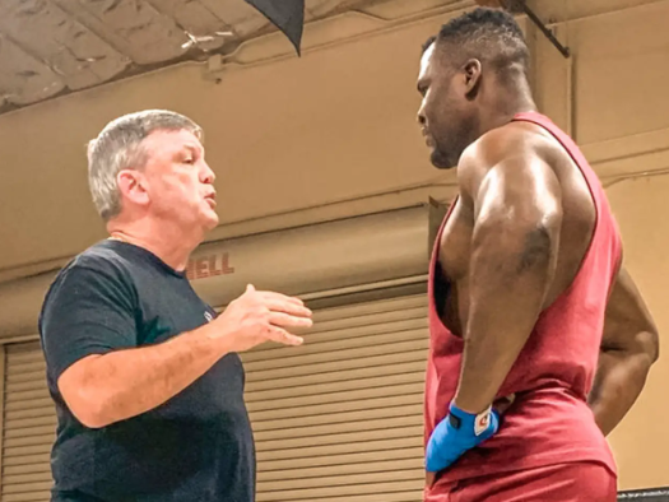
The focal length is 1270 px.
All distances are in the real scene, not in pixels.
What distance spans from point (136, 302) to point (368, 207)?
2.96 meters

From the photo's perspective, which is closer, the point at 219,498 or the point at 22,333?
the point at 219,498

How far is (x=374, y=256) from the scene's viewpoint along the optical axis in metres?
4.69

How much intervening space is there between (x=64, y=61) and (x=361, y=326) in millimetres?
1872

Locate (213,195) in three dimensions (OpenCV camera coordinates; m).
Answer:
(-0.22, -0.10, 2.33)

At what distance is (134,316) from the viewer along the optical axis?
81.9 inches

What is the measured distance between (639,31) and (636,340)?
2.58 meters

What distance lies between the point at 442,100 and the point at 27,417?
3952 millimetres

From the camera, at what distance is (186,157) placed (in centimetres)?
231

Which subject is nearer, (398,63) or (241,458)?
(241,458)

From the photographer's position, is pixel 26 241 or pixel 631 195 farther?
pixel 26 241

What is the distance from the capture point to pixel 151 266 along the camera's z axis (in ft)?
7.19

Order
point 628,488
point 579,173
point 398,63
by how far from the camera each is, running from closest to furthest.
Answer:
point 579,173 → point 628,488 → point 398,63

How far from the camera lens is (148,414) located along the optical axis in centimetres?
205

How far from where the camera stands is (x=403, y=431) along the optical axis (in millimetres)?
4708

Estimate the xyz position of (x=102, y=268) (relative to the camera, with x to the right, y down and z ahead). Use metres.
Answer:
(-0.38, 0.03, 2.07)

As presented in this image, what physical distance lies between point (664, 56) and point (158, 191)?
9.16 ft

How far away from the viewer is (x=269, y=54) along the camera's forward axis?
540cm

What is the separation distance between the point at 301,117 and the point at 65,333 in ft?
11.0

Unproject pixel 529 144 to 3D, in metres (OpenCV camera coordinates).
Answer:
(0.29, -0.16, 1.91)

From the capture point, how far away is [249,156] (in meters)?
5.35

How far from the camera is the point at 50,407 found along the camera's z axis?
557 cm

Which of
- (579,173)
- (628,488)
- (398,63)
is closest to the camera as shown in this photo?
(579,173)
